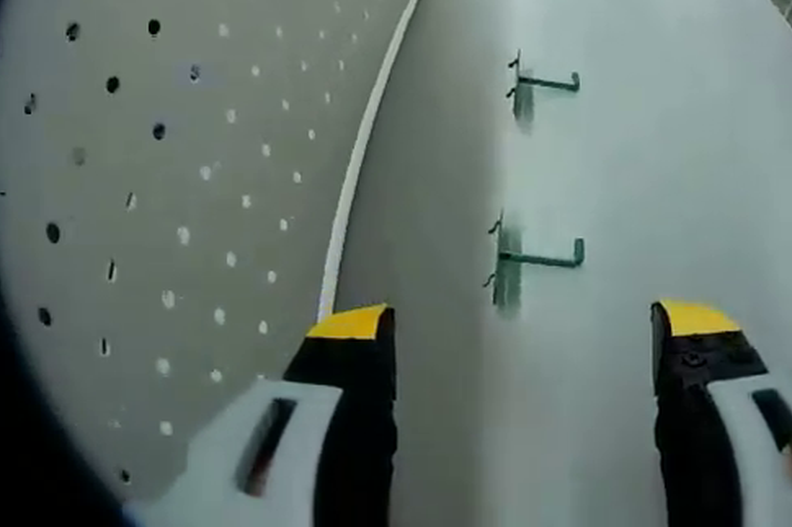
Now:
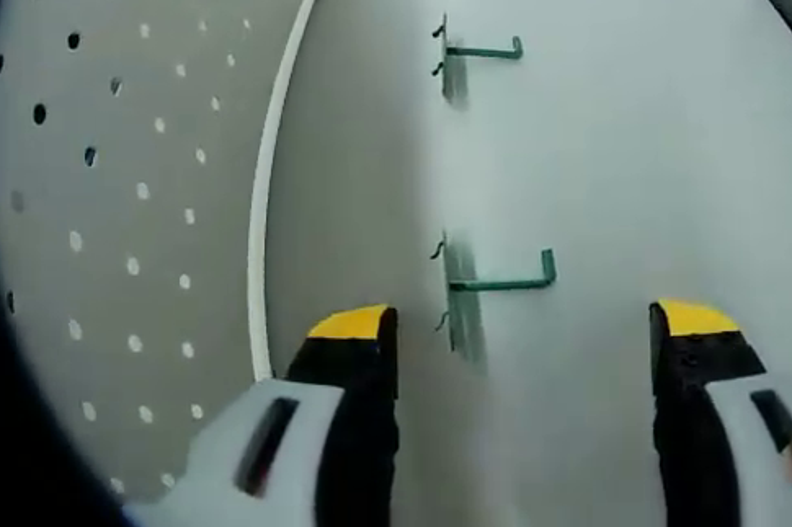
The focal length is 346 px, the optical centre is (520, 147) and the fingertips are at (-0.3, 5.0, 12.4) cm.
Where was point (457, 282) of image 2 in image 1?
[506, 252]
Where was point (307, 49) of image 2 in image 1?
[397, 75]
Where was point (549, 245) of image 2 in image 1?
[582, 235]
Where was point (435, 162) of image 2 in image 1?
[501, 163]
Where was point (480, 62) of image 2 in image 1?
[545, 91]
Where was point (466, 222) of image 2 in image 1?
[519, 208]
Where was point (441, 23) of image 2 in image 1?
[516, 56]
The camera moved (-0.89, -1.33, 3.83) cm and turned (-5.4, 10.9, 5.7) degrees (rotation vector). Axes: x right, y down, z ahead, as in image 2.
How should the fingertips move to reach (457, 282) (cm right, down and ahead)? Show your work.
In image 1: (506, 252)
Lens distortion: too large to triangulate
Estimated depth ≈ 12.3 cm
Right of the camera ≈ -2.4 cm
Down from the camera ≈ 5.2 cm
Offset = (right, down, depth) − fingertips = (-2.4, 5.2, 12.3) − (-0.3, 5.0, 12.4) = (-2.1, 0.2, -0.1) cm
Between the fingers? maybe
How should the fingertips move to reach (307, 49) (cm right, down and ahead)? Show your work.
In image 1: (397, 75)
Lens distortion: too large to triangulate
Estimated depth ≈ 18.4 cm
Right of the camera ≈ -13.5 cm
Down from the camera ≈ -6.2 cm
Offset = (right, down, depth) − fingertips = (-13.5, -6.2, 18.4) − (-0.3, 5.0, 12.4) = (-13.2, -11.2, 6.0) cm
Between the fingers? no
